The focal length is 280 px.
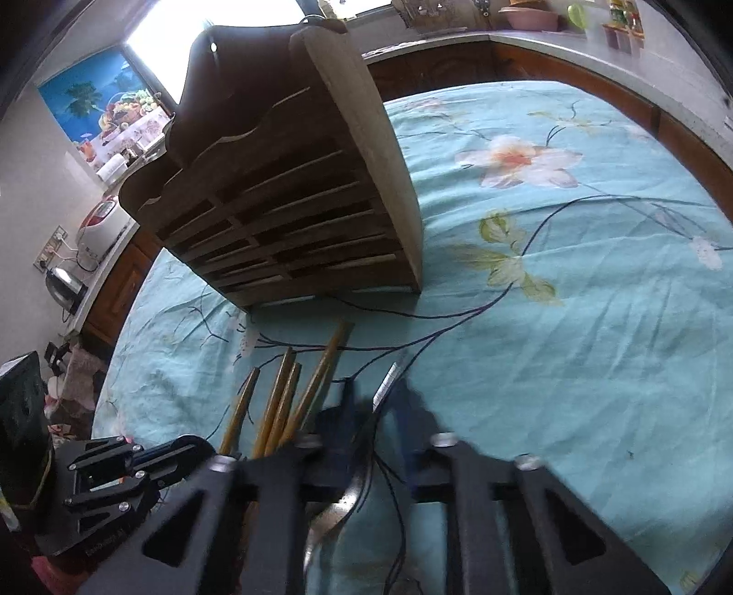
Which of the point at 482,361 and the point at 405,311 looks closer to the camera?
the point at 482,361

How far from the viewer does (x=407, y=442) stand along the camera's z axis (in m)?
0.078

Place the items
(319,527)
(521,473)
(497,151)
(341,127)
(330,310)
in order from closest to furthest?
1. (521,473)
2. (341,127)
3. (319,527)
4. (330,310)
5. (497,151)

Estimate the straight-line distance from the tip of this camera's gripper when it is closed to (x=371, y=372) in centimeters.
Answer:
1.2

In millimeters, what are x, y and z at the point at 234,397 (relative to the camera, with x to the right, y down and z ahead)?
(-90, 55, 164)

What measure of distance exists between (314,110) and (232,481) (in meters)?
0.114

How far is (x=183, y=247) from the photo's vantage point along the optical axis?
14.4cm

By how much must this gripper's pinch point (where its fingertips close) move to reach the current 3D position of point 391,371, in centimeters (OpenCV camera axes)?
(0.9, -0.8, 0.6)

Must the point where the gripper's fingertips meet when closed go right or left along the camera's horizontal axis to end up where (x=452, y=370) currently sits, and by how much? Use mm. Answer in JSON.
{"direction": "right", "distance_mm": 36}

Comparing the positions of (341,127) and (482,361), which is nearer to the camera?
(341,127)

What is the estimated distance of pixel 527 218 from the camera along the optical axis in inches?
5.95

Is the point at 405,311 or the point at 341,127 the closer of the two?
the point at 341,127

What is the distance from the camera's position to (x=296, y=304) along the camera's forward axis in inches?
7.27

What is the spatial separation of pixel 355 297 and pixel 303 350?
45 mm

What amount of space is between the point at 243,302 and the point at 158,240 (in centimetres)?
8.0

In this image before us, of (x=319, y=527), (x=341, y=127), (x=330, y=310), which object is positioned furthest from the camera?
(x=330, y=310)

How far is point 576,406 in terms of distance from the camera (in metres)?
0.091

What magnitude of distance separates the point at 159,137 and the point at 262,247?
218.8 cm

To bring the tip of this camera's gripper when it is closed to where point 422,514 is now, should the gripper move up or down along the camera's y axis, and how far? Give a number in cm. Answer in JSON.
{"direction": "down", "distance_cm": 4.6}

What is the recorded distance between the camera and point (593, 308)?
108 mm

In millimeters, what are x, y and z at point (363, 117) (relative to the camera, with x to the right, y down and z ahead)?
(-4, -77, 91)

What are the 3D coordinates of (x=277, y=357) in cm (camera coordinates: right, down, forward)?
(-5.9, 2.7, 16.8)

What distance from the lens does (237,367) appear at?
0.177 metres

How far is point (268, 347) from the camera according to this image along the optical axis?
175 millimetres

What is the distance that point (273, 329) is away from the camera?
0.182m

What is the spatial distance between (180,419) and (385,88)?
1274 millimetres

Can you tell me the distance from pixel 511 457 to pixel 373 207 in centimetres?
11.8
